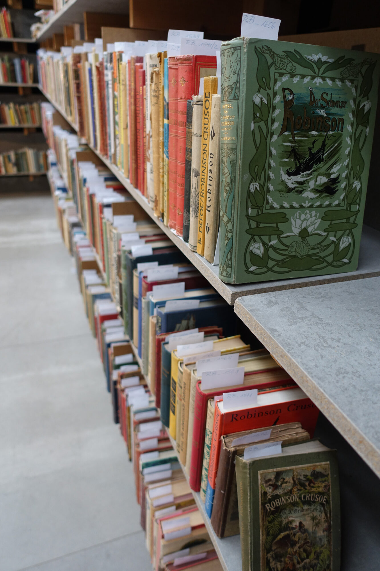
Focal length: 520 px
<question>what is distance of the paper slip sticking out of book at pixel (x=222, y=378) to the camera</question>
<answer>63.6cm.</answer>
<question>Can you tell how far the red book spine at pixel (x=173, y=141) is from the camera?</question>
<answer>67.2cm.</answer>
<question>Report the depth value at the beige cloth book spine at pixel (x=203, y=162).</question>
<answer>58.8cm.</answer>
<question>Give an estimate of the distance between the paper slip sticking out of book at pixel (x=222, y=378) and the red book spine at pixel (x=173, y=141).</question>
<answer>30.6cm.</answer>
